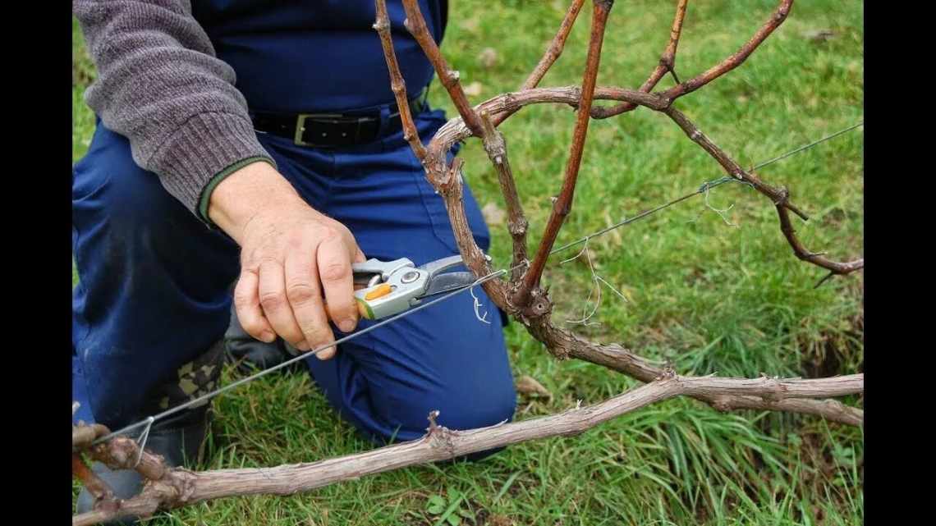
The blue trousers at column 199, row 267 is roughly 0.4 metres across.
Between the blue trousers at column 199, row 267 and the pruning shears at column 403, row 284, the object deeper in the scene is the blue trousers.
Looking through the camera, the brown branch on ground at column 448, row 444 is about 1.3 metres away.
